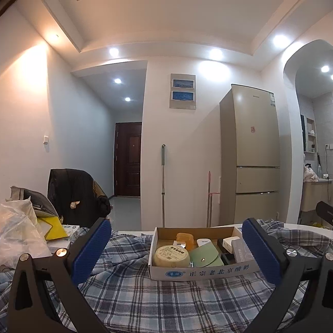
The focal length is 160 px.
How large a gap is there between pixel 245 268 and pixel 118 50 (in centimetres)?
242.3

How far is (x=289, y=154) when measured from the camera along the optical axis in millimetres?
1409

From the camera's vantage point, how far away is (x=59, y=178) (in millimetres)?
1233

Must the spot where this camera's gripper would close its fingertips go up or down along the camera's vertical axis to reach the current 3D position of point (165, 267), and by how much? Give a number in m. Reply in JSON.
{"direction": "down", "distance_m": 0.146}

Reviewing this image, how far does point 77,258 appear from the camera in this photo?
0.208 feet

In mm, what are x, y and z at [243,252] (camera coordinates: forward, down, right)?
(269, 181, 161)

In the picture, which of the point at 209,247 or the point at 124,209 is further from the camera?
the point at 124,209

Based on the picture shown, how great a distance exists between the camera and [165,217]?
5.884 ft

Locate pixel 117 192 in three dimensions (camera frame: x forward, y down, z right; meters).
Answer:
(4.455, 0.746, -1.454)

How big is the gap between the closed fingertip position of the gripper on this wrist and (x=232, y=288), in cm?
23.2

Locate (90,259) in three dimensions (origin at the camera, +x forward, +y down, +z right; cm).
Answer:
(7.4, 5.5, -4.7)

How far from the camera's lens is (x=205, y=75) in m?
1.821

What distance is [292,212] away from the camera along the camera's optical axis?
137.3cm

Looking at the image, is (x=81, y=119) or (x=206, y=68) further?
(x=81, y=119)

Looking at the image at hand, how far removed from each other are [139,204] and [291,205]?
3075 millimetres

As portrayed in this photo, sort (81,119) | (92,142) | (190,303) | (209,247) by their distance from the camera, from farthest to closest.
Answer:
(92,142) → (81,119) → (209,247) → (190,303)

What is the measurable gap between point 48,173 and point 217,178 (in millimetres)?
2179

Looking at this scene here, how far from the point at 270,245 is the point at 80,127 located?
3016 millimetres

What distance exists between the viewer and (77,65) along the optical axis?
1.781 m

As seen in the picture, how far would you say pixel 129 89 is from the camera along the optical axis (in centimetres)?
290.5

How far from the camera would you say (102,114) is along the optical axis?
3451mm

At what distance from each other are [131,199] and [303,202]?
3896 mm

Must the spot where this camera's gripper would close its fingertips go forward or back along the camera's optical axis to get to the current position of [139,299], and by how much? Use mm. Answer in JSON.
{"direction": "forward", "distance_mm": 64}

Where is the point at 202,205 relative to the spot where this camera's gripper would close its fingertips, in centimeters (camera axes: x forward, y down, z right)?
(165.9, 42.1, 41.4)

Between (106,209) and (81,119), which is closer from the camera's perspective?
(106,209)

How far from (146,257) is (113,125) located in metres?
4.532

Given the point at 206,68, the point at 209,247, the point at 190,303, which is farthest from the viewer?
the point at 206,68
